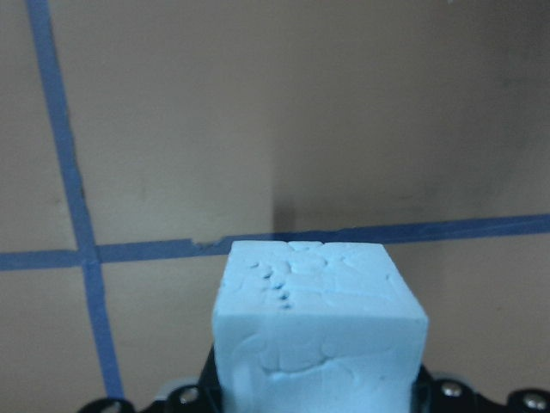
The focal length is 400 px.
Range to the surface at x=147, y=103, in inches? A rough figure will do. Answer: That's 7 in.
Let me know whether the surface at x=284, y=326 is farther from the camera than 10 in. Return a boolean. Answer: False
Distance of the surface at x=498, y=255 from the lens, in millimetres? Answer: Maybe 200 mm.
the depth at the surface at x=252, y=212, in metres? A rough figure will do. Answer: Depth: 0.20 m.
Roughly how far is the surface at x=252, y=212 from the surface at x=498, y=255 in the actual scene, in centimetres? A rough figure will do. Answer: Approximately 12 cm.
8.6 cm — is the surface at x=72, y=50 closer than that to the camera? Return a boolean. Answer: False
